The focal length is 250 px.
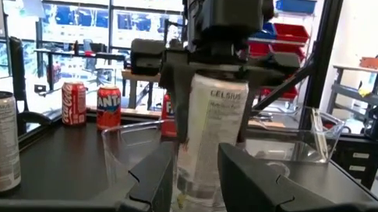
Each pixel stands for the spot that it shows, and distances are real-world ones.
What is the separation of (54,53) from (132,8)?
5.104ft

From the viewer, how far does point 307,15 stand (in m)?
3.744

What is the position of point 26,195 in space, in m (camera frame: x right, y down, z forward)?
(-0.266, 0.146, 0.389)

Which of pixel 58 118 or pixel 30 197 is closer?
pixel 30 197

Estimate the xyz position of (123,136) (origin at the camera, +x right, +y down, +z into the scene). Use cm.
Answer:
(-10.7, 5.0, 40.6)

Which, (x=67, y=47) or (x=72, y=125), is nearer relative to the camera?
(x=72, y=125)

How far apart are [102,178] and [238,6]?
0.390 m

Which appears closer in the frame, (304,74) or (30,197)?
(30,197)

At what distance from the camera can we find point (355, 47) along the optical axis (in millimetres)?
3737

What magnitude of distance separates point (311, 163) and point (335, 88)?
3314 millimetres

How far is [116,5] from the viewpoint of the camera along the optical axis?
440.0 centimetres

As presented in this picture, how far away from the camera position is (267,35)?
364.2 cm

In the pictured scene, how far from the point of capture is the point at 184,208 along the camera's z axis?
271mm

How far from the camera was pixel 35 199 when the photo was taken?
385 mm

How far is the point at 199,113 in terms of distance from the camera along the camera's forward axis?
0.244 meters

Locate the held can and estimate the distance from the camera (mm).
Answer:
(213, 137), 246 mm

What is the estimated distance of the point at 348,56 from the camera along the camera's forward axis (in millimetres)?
3745

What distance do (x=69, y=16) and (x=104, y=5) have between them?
660mm
